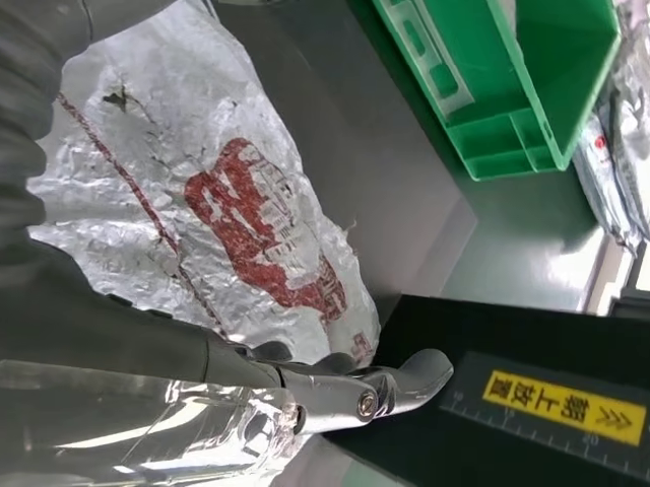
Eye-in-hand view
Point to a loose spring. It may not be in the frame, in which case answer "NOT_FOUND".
NOT_FOUND
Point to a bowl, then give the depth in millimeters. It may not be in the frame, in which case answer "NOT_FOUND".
NOT_FOUND
